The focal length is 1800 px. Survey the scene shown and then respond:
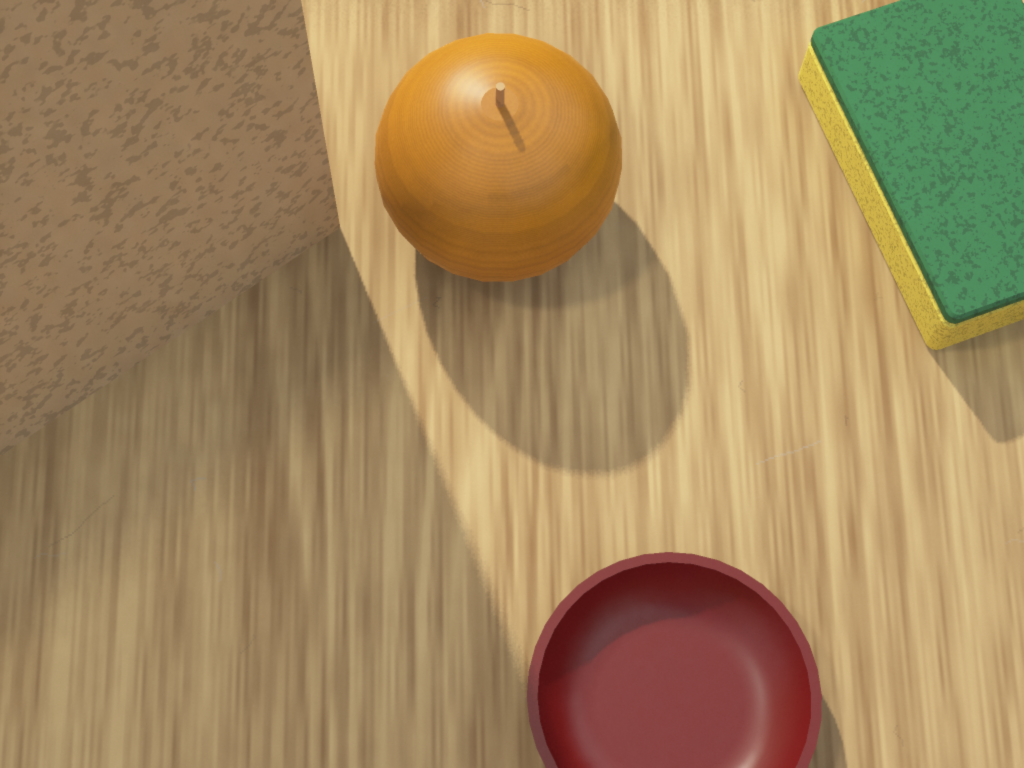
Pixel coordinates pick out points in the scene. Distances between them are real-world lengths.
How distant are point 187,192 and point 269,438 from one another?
9.3cm

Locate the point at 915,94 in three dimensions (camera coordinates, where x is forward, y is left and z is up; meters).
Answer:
(0.555, -0.125, 0.089)

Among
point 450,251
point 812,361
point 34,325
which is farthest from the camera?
point 812,361

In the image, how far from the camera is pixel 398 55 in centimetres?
59.0

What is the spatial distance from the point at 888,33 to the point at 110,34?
265 mm

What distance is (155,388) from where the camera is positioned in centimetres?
55.0

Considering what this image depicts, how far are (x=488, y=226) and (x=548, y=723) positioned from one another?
5.57 inches

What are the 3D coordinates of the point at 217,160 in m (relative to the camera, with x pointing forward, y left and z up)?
(0.480, 0.079, 0.060)

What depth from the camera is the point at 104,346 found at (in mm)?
528

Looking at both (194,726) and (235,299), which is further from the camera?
(235,299)

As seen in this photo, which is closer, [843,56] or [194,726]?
[194,726]

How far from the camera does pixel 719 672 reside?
521mm

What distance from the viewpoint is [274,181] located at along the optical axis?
1.681ft

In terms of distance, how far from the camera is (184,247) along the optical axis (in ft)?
1.671

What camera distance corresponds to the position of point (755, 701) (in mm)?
518

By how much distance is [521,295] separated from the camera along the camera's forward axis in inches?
22.15

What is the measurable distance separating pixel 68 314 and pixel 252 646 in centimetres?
11.0
